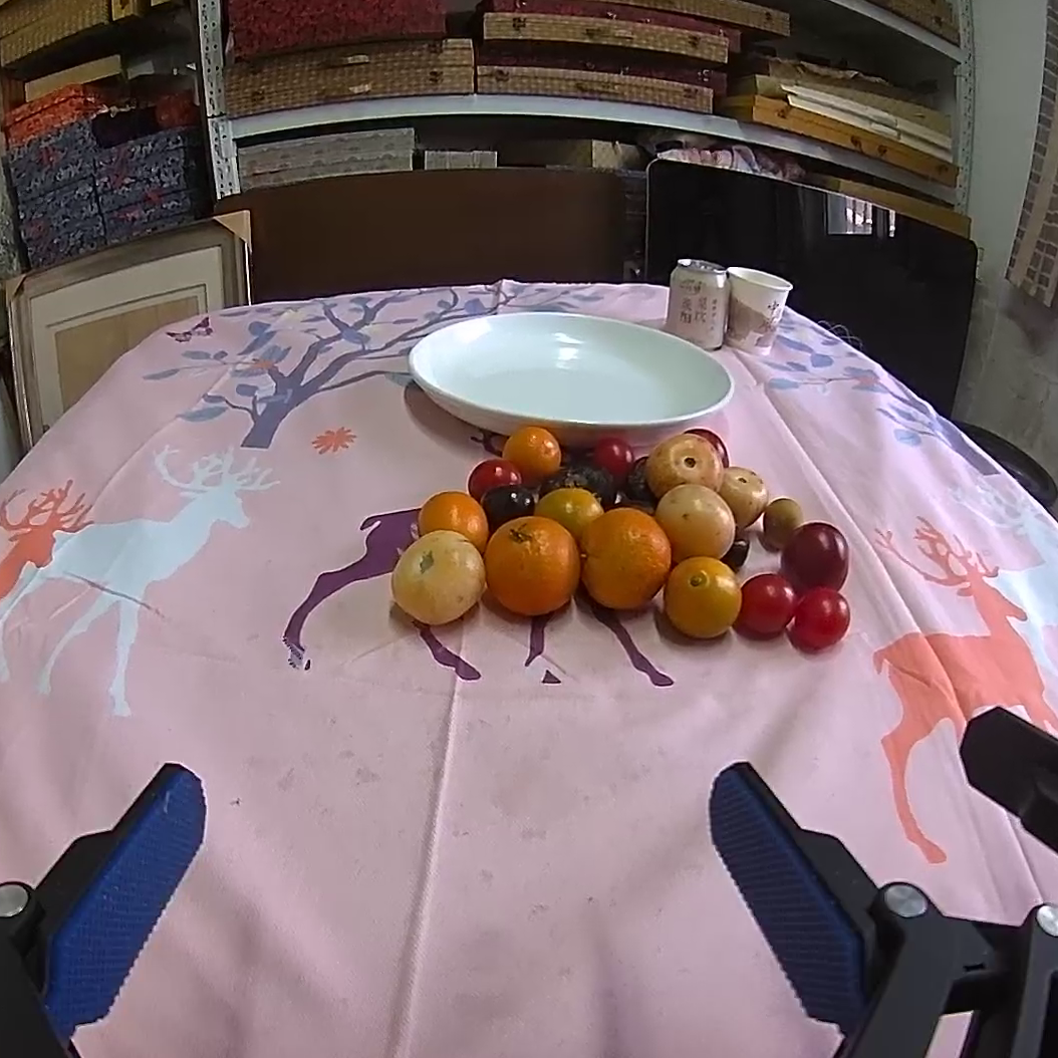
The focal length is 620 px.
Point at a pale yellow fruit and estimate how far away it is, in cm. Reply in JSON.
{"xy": [440, 578], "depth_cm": 27.3}
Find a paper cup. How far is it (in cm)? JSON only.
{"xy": [757, 297], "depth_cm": 53.0}
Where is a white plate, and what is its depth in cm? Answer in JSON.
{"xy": [573, 374], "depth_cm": 50.0}
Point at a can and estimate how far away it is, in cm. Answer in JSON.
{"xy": [696, 311], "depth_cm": 55.5}
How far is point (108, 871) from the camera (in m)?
0.073
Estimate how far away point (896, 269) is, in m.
1.064
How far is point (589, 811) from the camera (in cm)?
21.1
